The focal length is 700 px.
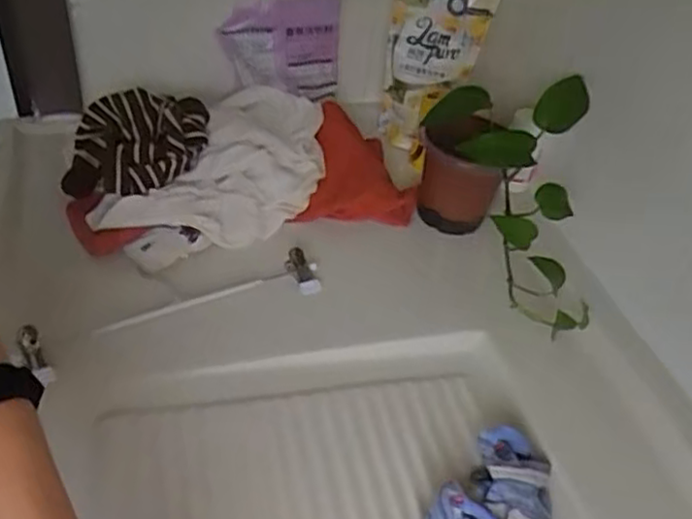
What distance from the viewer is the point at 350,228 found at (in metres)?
0.867

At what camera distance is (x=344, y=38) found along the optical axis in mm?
1068

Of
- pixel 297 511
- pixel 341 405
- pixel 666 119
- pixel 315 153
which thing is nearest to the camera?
pixel 297 511

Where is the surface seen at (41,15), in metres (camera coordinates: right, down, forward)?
(-0.352, -0.282, 0.804)

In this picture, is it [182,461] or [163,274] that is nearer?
[182,461]

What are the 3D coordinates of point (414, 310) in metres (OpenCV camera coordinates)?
(0.077, 0.057, 0.781)

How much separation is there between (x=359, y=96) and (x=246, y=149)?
0.377m

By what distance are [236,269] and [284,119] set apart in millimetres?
267

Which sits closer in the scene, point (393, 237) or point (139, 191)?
point (139, 191)

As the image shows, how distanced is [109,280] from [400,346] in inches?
12.05

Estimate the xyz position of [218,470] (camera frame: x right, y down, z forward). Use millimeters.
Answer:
(-103, 170, 564)

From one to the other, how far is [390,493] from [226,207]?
38.4 cm

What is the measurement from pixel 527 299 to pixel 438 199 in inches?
8.91

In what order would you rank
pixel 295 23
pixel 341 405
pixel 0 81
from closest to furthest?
pixel 341 405
pixel 295 23
pixel 0 81

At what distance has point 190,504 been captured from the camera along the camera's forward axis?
0.538 m

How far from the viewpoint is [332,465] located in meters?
0.587

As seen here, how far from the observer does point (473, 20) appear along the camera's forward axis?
1020mm

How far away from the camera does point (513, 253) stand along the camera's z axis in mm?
730

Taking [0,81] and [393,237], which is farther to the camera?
[0,81]

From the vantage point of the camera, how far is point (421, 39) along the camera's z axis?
3.356ft

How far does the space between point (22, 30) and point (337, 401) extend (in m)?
0.579

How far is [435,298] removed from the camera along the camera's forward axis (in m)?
0.798

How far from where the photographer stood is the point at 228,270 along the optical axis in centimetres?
76.6
